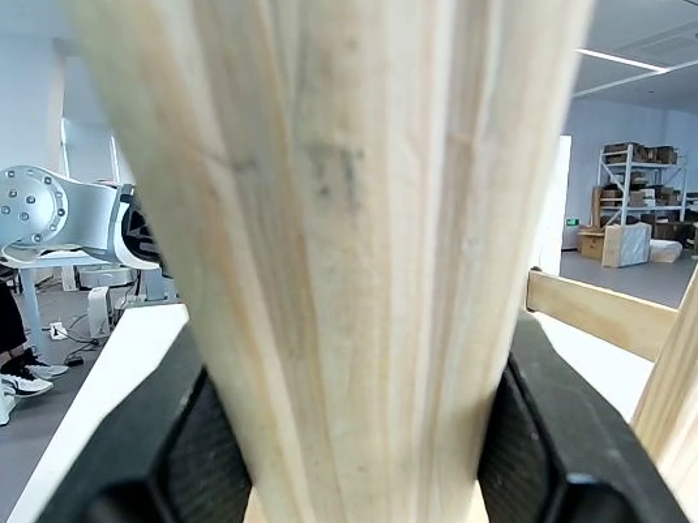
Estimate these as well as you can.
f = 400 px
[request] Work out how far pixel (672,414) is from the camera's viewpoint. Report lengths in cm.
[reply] Roughly 14.0 centimeters from the viewpoint.
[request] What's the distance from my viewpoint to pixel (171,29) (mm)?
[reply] That's 42 millimeters.
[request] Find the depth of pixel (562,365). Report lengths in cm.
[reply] Maybe 5.9 centimeters.
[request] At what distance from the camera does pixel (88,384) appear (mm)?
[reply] I'd estimate 438 millimeters.
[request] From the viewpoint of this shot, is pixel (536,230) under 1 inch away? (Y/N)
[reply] N
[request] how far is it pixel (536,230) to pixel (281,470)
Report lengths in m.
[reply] Best guess: 0.057 meters.
